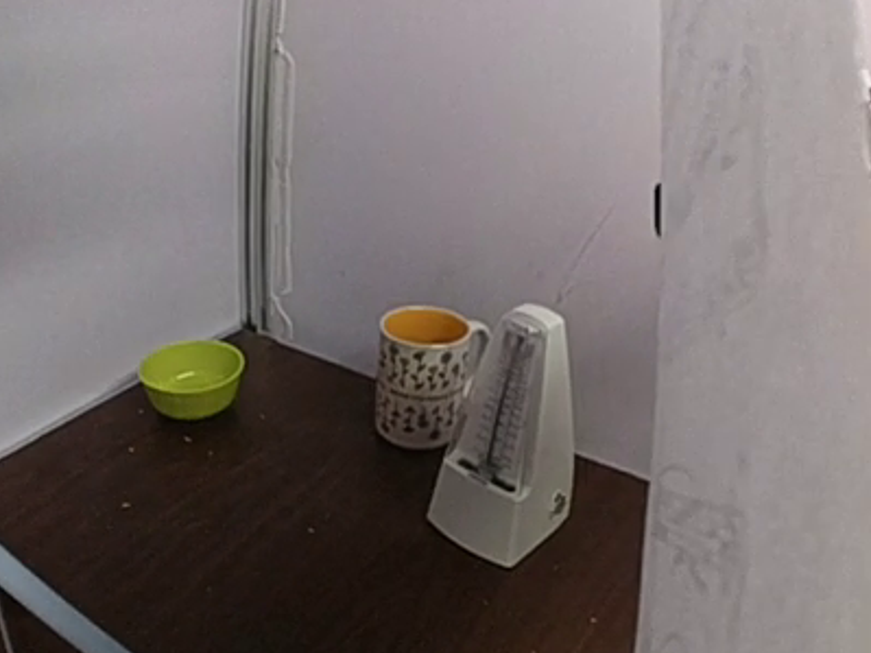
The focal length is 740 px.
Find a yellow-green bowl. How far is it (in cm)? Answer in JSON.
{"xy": [201, 394], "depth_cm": 68.0}
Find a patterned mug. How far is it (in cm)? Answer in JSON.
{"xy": [428, 348], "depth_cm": 66.0}
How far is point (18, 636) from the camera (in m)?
0.451
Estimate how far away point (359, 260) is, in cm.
86.8
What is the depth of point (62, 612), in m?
0.251
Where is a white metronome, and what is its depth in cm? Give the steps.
Position in the image: (503, 496)
Edge pixels: (480, 555), (564, 328)
Size in the image = √((564 - 480)² + (555 - 328)²) = 242 px
Real size ≈ 20.0 cm
Depth = focal length × real size / size in the image = 740 × 20.0 / 242 = 61.2 cm
